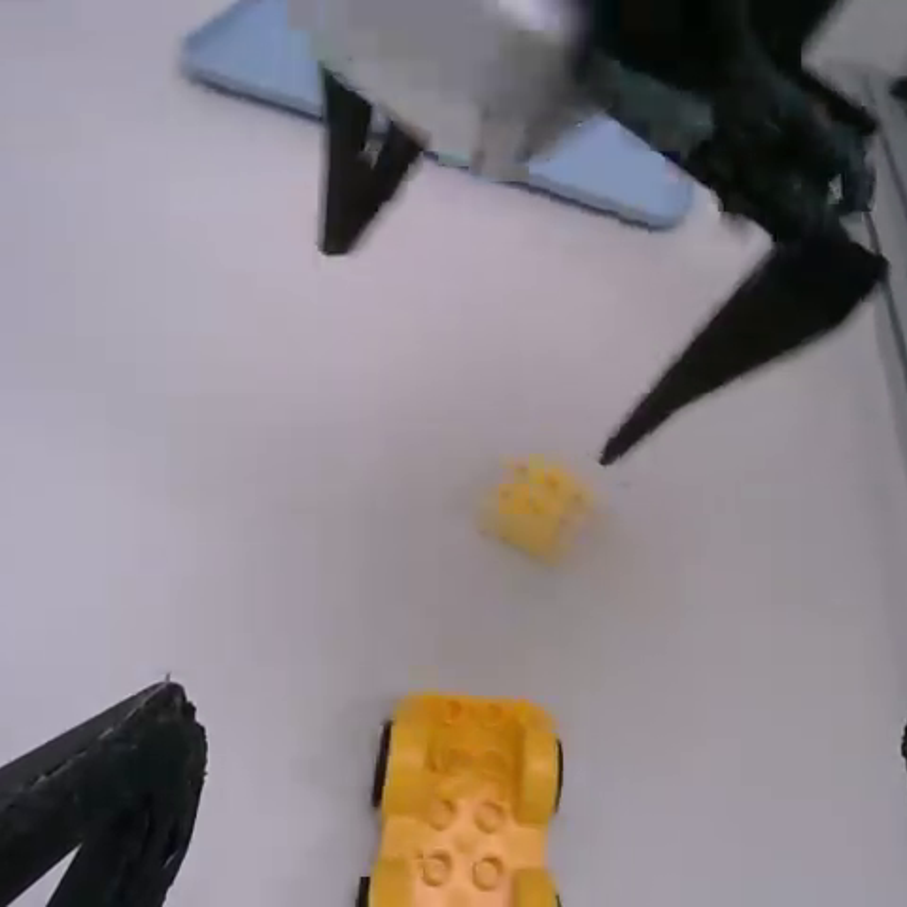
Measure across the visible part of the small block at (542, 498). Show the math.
Actual size ≈ 4.4 cm
Opposite edges: (510, 547), (564, 467)
Size in the image = sqrt((564 - 510)^2 + (547 - 467)^2) = 97 px
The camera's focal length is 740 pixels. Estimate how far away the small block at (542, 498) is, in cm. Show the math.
Depth = focal length * actual size / size in the image = 740 * 4.4 / 97 = 33.6 cm
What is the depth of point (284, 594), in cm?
28.9
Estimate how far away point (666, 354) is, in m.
0.44
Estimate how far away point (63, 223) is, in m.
0.39
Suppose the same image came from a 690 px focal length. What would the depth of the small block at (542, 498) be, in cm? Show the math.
Depth = focal length * actual size / size in the image = 690 * 4.4 / 97 = 31.3 cm
